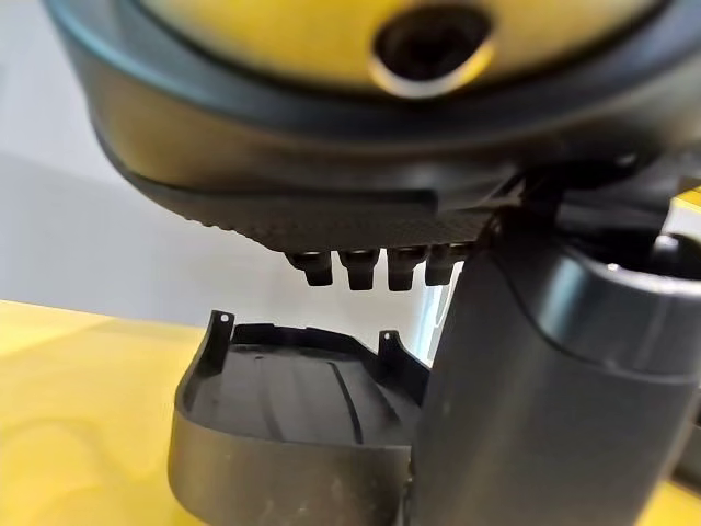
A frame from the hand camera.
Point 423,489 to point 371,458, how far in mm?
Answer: 31
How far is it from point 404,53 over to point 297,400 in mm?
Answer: 193
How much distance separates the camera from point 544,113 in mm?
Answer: 46
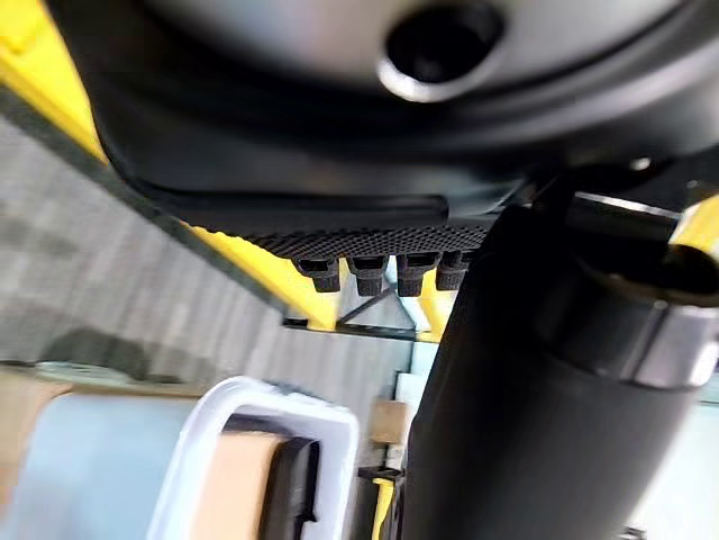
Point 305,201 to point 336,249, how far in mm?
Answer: 35
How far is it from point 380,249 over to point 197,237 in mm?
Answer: 859
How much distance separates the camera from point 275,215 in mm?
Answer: 64
